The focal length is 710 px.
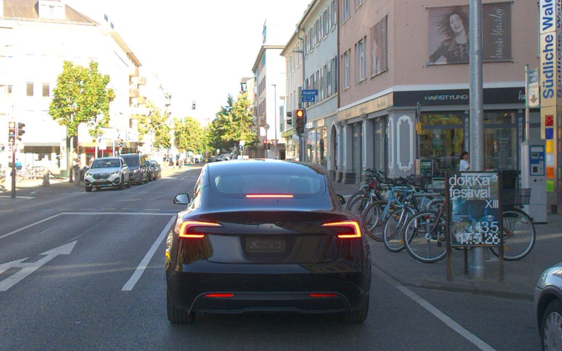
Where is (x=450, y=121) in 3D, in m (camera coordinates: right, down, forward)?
(7.77, -2.39, 32.93)

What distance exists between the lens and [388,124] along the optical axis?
28.1m

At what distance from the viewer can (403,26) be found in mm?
27476

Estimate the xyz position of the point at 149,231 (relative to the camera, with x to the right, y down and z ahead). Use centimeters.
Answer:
(-269, 108, 1432)

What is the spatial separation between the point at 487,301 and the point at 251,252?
315cm

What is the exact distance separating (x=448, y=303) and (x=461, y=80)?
2071cm

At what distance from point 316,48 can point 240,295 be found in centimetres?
4404

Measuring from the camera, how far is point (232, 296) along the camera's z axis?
5690 millimetres

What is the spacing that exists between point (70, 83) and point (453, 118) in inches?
917

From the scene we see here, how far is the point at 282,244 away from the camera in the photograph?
577 centimetres

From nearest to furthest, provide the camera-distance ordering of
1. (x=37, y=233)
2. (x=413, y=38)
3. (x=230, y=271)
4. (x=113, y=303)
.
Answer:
(x=230, y=271), (x=113, y=303), (x=37, y=233), (x=413, y=38)

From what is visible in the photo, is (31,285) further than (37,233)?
No

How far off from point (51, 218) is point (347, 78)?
76.9 feet

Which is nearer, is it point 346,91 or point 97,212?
point 97,212

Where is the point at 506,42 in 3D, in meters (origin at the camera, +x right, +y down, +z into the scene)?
(8.31, -4.70, 26.46)

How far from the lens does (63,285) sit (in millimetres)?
8335

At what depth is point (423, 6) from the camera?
27278 mm

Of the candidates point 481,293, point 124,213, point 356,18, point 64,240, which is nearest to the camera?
point 481,293

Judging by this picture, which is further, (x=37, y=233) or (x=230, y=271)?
(x=37, y=233)

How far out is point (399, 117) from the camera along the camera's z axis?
90.3ft

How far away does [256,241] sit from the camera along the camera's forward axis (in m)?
5.77

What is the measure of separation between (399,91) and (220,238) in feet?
74.4

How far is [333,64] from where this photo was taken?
139 feet
